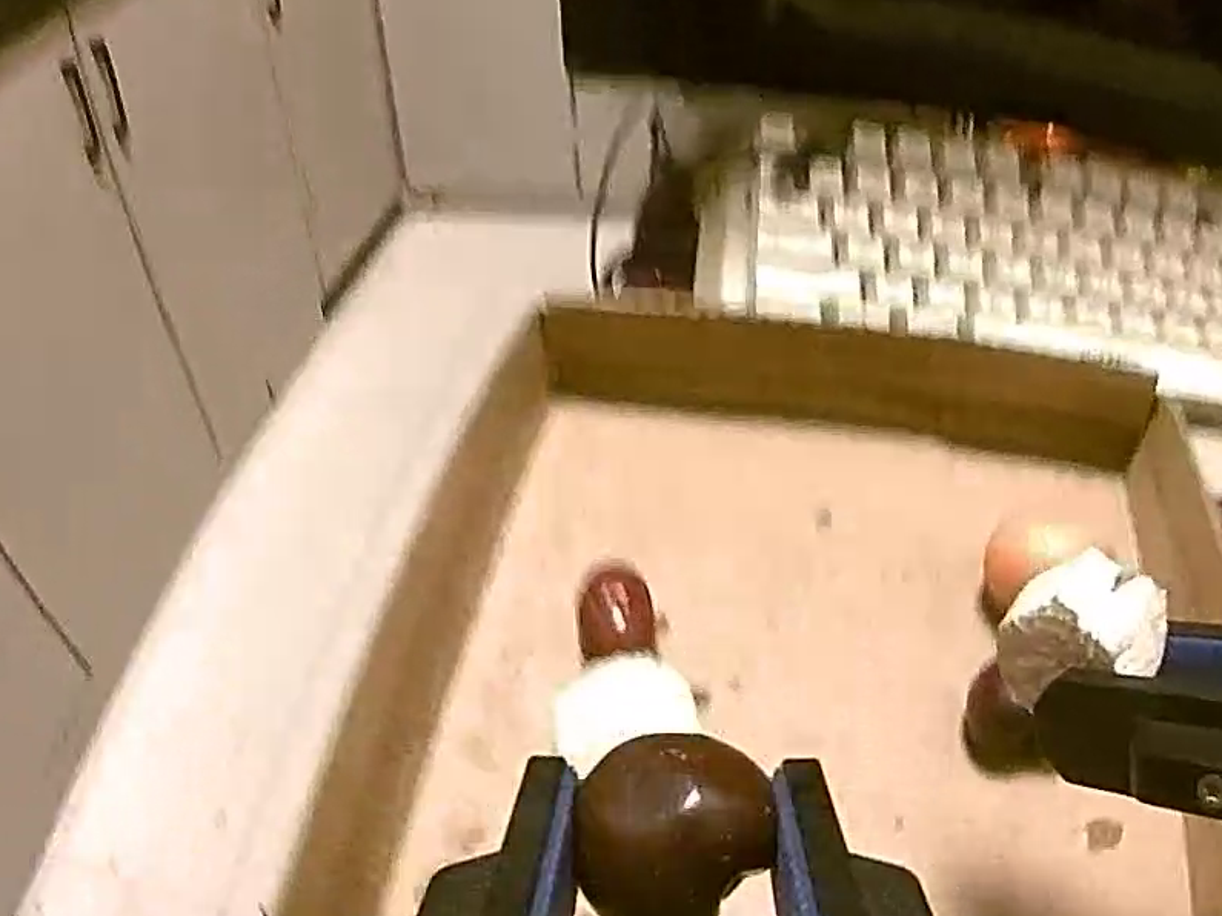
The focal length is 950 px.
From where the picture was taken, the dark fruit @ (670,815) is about 4 inches away.
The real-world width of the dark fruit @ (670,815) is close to 1 inch.
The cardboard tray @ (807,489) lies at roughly 11 inches from the camera.
